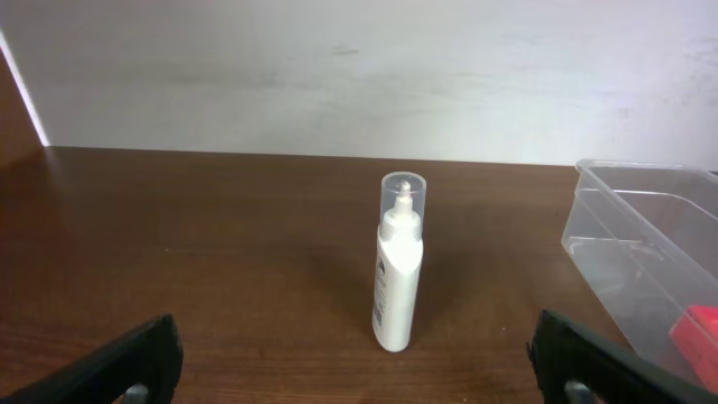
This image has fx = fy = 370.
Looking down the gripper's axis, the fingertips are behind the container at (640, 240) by 0.177 m.
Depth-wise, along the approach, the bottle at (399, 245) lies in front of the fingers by 0.137 m.
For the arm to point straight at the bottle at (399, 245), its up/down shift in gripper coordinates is 0.061 m down.
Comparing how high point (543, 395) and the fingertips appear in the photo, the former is lower.
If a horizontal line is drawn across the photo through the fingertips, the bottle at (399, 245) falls above it.
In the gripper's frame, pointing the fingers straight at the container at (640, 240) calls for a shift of 0.225 m right and 0.082 m down.
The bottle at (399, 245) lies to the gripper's right.
